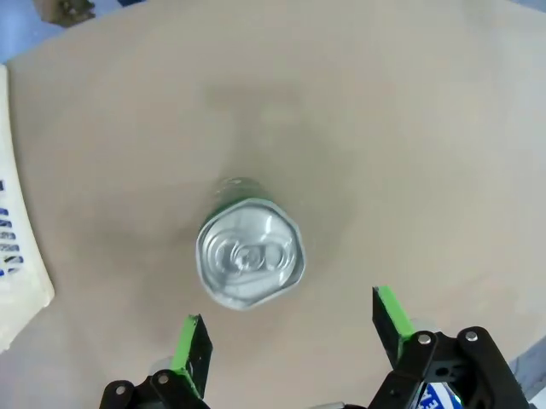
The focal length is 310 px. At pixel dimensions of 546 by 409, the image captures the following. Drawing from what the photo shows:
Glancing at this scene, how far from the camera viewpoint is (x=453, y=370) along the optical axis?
0.295 feet

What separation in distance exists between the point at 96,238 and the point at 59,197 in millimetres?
54

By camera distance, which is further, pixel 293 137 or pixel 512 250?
pixel 512 250

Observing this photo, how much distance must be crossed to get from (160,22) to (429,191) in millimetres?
309

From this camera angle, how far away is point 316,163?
0.270 metres

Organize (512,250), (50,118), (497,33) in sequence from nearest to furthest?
1. (50,118)
2. (497,33)
3. (512,250)

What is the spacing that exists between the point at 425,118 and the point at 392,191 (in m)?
0.084

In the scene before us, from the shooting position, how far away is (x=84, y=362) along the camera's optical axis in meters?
0.300

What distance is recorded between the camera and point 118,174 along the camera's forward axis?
0.789 feet

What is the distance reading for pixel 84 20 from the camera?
19.4cm

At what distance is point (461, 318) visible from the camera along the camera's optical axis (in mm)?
372

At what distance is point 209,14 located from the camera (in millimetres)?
216

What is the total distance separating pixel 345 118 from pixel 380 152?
0.049 metres

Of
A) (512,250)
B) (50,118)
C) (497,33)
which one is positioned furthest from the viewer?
(512,250)

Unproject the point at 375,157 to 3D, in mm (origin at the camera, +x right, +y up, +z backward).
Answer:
(93, 61, -280)

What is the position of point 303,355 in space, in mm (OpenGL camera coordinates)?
(29, -160, -340)

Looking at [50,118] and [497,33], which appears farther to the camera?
[497,33]

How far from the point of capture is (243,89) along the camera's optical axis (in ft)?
0.780

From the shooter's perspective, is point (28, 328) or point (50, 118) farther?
point (28, 328)

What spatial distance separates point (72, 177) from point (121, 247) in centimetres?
8.1

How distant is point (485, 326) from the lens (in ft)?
1.301

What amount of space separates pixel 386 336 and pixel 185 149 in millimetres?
207

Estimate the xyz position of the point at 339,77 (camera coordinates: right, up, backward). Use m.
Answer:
(0.053, 0.126, -0.249)
